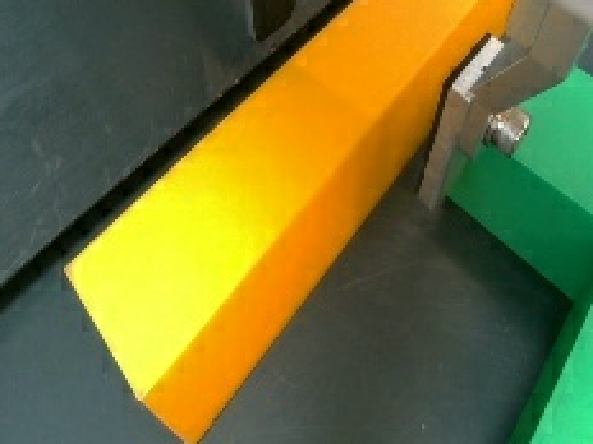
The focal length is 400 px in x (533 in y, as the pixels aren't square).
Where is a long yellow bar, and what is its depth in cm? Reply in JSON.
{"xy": [198, 279], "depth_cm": 9.9}
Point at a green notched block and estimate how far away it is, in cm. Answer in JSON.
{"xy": [576, 200], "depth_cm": 11.4}
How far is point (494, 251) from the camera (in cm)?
14.1
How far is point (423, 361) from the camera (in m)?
0.12
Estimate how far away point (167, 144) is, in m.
0.17
